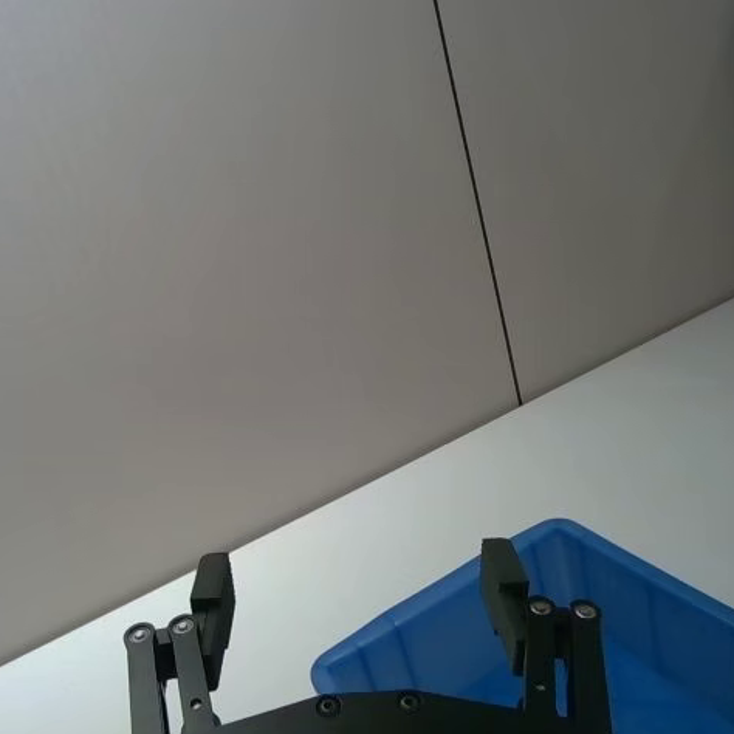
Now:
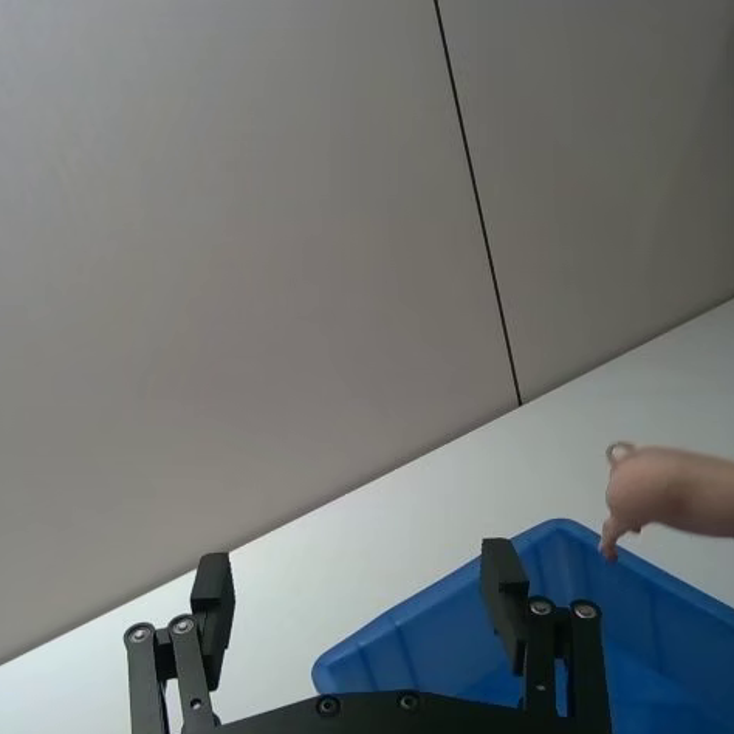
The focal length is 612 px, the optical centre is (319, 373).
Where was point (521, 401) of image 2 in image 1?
[521, 401]
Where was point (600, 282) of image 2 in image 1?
[599, 282]
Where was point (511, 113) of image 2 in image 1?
[511, 114]
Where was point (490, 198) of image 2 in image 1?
[489, 199]
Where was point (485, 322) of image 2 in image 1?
[485, 323]
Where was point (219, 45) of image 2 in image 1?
[218, 47]
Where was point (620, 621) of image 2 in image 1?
[619, 621]
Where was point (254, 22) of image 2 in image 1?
[254, 24]
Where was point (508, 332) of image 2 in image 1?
[508, 332]
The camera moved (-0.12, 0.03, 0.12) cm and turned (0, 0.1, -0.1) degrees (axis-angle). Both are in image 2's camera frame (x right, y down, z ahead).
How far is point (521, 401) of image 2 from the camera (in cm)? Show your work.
In image 1: (521, 401)
Lens distortion: small
Corrected for the turn = (521, 401) rotated by (0, -0.1, 0.1) degrees = (520, 401)
Parallax in x = 520 - 521 = -1 px, too small to triangulate
Estimated depth ≈ 71.9 cm
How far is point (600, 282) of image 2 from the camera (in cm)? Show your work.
In image 1: (599, 282)
Lens distortion: small
Corrected for the turn = (599, 282) rotated by (0, -0.1, 0.1) degrees = (598, 283)
Parallax in x = 598 - 600 = -2 px, too small to triangulate
Estimated depth ≈ 72.6 cm
